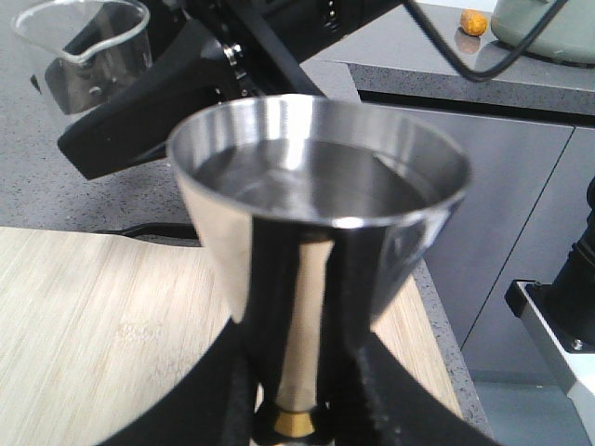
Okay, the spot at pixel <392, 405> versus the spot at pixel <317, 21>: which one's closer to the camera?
the spot at pixel <392, 405>

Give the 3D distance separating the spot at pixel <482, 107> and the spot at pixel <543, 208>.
approx. 26.5 cm

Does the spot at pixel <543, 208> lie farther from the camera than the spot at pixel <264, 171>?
yes

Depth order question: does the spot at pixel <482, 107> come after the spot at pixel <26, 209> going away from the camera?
yes

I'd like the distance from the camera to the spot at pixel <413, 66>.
approx. 72.1 cm

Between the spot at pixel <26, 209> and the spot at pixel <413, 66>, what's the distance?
approx. 58.8 cm

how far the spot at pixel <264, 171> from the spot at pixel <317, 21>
approx. 13.3 cm

